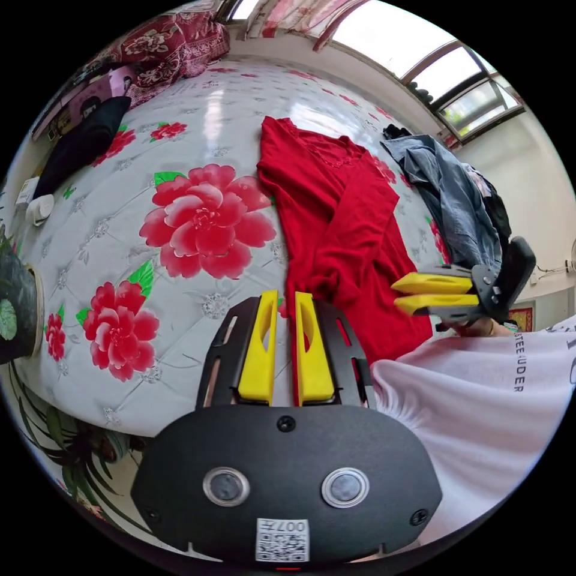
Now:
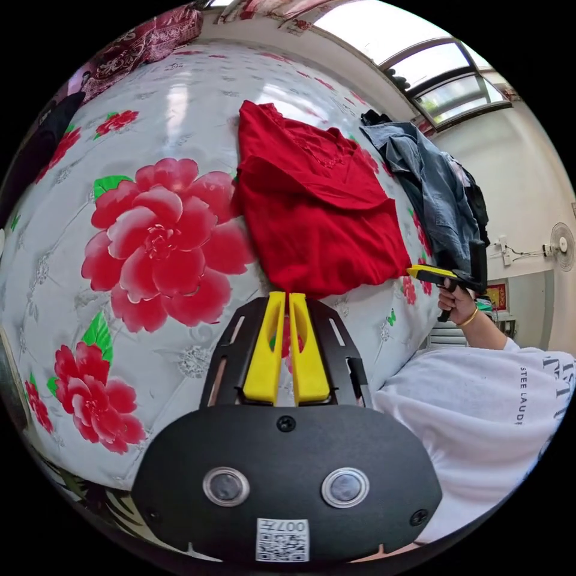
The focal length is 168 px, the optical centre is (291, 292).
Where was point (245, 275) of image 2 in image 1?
[263, 249]
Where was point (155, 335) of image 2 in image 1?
[188, 281]
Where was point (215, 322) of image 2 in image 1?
[236, 278]
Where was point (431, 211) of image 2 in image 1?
[450, 220]
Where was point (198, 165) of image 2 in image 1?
[236, 171]
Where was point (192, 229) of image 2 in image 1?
[228, 213]
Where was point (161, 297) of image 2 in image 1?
[199, 255]
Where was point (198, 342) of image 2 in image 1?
[220, 291]
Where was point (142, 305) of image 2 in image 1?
[184, 259]
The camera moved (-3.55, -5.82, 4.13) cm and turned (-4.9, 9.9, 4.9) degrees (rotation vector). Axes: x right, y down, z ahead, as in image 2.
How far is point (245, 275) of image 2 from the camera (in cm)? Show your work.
Same point in image 1: (263, 249)
Lens distortion: small
Without the rotation = (263, 249) rotated by (4.9, -9.9, -4.9) degrees = (226, 235)
Parallax in y = 235 - 275 = -40 px
Pixels from centre = 235 - 292 = -57 px
Depth = (focal length * move down - pixels from centre * move ahead) / parallax = (168 * (-5.82) - (-57) * 4.13) / (-40) = (-977.76 - (-235.41)) / (-40) = -742.35 / (-40) = 18.6 cm
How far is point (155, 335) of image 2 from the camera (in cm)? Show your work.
Same point in image 1: (188, 281)
Lens distortion: too large to triangulate
Depth by eye ~ 12.7 cm
